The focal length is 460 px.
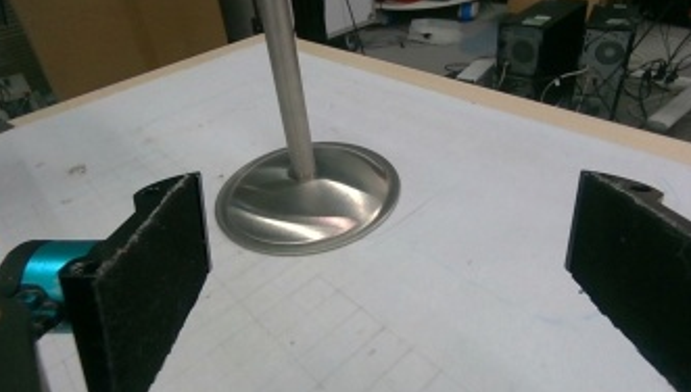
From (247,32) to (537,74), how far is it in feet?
5.081

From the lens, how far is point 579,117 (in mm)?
418

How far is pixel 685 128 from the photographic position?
60.07 inches

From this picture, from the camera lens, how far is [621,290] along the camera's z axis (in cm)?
8.3

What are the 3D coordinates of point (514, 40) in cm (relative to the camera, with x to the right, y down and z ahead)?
(59.6, -55.0, 158.2)

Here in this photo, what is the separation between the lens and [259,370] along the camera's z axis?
0.790ft

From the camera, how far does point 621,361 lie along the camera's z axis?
224 mm

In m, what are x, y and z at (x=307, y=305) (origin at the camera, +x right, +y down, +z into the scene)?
(-0.022, 0.065, 0.273)

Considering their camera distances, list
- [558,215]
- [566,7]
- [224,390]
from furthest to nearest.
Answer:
[566,7] > [558,215] > [224,390]

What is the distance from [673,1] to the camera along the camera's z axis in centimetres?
238.0

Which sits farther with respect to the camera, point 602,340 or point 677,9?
point 677,9

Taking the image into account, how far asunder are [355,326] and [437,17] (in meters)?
2.981

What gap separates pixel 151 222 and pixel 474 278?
0.234 metres

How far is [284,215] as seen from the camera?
33.6 centimetres

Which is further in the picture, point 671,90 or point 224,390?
point 671,90

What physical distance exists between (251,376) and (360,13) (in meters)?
2.638

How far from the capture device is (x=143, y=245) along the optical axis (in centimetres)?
7.2

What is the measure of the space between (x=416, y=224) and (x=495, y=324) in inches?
3.71

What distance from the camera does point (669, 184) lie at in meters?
0.327

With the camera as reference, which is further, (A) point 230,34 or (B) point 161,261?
(A) point 230,34

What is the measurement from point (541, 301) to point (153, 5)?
77.09 inches

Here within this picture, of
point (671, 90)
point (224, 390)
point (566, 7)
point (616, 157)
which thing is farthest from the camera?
point (671, 90)

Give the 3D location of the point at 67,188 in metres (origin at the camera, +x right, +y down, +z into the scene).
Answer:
(-0.256, -0.007, 0.412)
